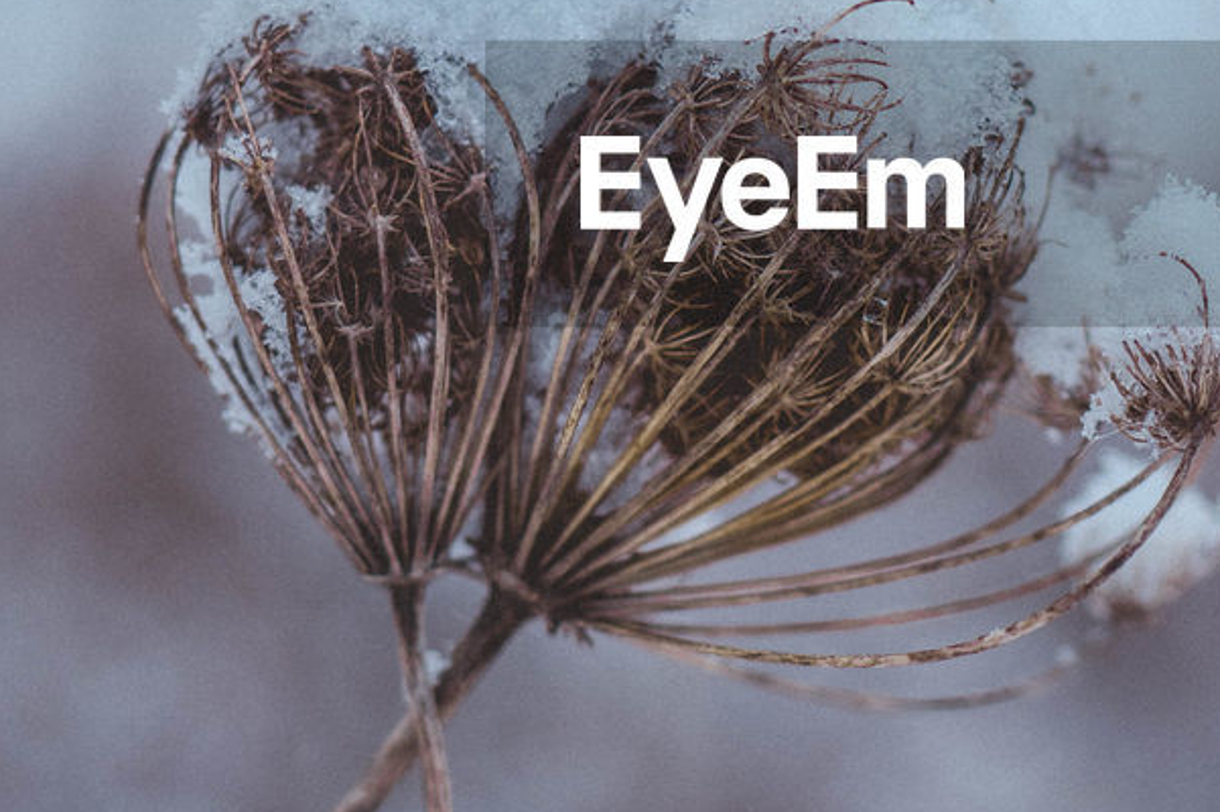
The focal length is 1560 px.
Operator: Measure longest side of the dried flower spokes near (658, 358). In centimetres, please. Roughly is fine.
Robot: Lengthwise, the dried flower spokes near (658, 358) comes in at around 6 centimetres.
Operator: What's the depth of the dried flower spokes near (658, 358) in this frame (centimetres)? Roughly is fine.
Robot: The camera is separated from the dried flower spokes near (658, 358) by 9 centimetres.
